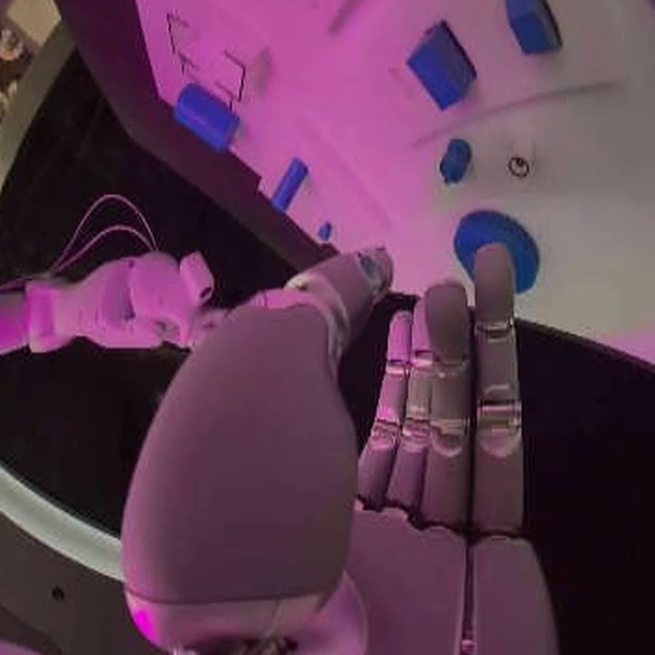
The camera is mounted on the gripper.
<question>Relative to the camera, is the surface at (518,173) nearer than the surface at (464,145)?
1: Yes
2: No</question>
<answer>1</answer>
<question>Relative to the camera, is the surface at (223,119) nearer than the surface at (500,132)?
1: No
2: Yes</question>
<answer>1</answer>
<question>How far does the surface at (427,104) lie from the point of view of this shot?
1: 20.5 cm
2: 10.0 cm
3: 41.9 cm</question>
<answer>2</answer>
